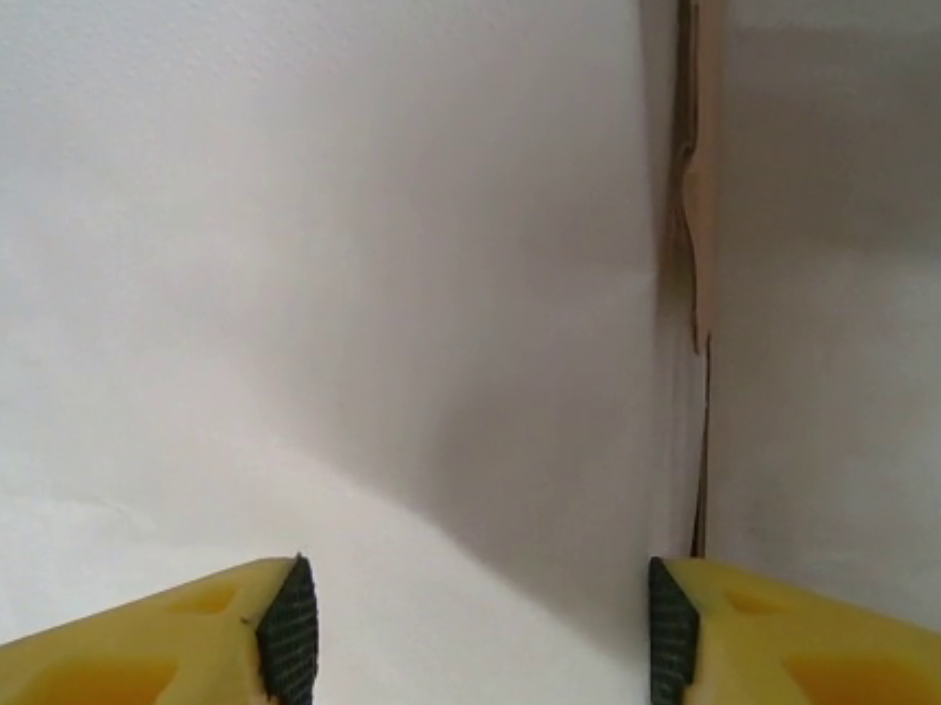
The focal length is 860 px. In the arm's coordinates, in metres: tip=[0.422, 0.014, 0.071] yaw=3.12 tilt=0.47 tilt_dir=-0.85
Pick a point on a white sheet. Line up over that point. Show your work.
White sheet: at (217, 236)
Where the gripper would land: (590, 443)
Gap right in the image ~ -0.071 m
Gap up in the image ~ 0.034 m
Image right, in the arm's axes = (cos(yaw), sin(yaw)) = (cos(3.12), sin(3.12)) = (-1.000, 0.022)
Image up, in the arm's axes = (-sin(yaw), cos(yaw)) = (-0.022, -1.000)
Move = gap right * image right + gap up * image up = -0.071 * (-1.000, 0.022) + 0.034 * (-0.022, -1.000) = (0.070, -0.036) m
New position = tip + move = (0.422, 0.014) + (0.070, -0.036) = (0.492, -0.022) m
Distance to move = sqrt(0.070**2 + (-0.036)**2) = 0.079 m
Lined up already (within 0.02 m)? 0.079 >= 0.02, so no
